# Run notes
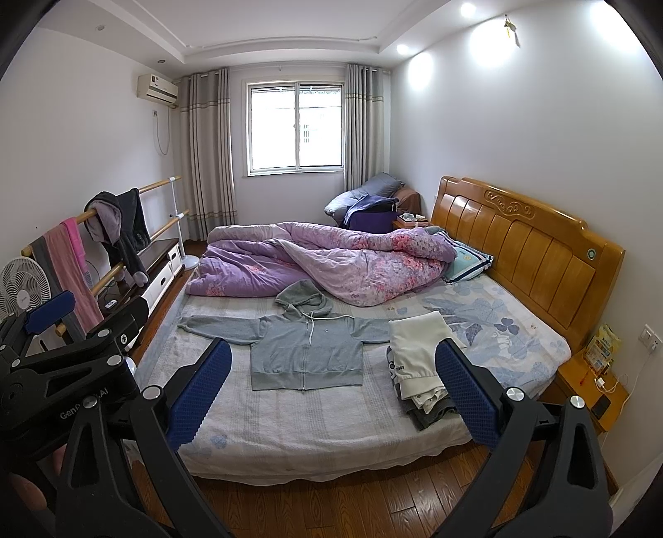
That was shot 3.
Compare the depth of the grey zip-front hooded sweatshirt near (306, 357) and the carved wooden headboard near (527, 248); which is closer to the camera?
The grey zip-front hooded sweatshirt.
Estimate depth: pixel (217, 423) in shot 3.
Approximately 0.66 m.
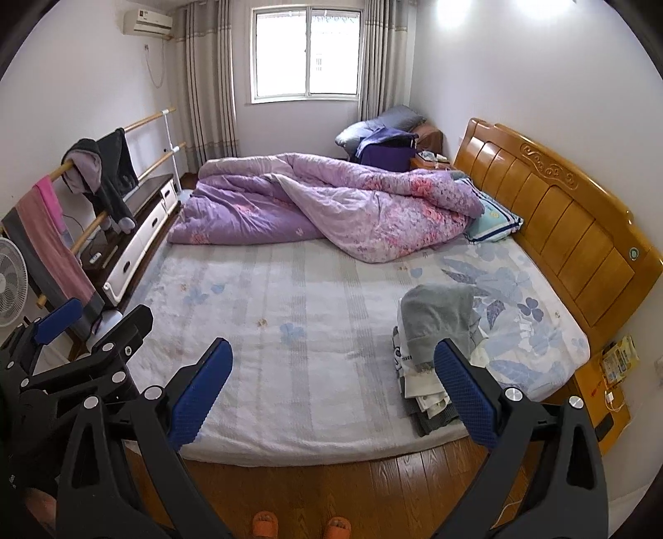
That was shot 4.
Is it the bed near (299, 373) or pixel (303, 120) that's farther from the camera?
Pixel (303, 120).
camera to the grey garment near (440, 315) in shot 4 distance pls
Approximately 0.63 m.
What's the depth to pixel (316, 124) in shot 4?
Approximately 2.93 m.
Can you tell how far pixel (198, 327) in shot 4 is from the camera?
Approximately 0.80 m.
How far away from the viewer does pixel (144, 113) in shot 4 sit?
Approximately 1.80 m.
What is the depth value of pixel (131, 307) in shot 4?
Approximately 0.81 m.
